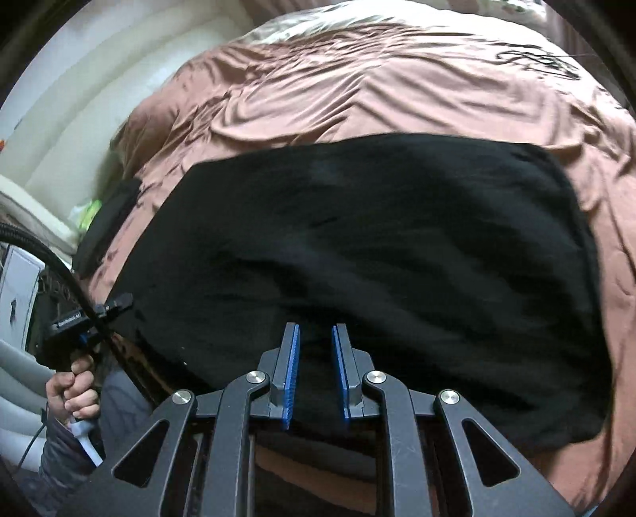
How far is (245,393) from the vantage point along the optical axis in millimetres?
69

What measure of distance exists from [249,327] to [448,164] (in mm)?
227

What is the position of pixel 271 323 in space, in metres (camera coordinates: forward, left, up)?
(0.204, 0.038, -0.044)

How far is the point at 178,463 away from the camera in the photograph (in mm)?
42

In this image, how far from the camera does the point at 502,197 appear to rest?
157 mm

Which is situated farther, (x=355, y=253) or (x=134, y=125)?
(x=134, y=125)

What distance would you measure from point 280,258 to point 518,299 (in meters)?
0.197

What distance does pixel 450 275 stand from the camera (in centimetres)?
16.4

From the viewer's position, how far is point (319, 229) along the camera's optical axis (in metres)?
0.227

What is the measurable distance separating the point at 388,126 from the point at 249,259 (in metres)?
0.236

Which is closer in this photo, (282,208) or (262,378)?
(262,378)

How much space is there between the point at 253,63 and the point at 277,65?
14.9 centimetres

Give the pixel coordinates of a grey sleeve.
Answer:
(59, 457)

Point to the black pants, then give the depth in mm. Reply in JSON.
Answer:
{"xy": [358, 255], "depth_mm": 202}

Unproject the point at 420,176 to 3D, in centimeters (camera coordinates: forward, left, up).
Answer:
(19.8, -8.9, 8.1)

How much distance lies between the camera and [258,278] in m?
0.231

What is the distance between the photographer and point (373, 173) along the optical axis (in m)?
0.222

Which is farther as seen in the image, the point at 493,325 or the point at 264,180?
the point at 264,180

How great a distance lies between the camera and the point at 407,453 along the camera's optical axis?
0.155ft
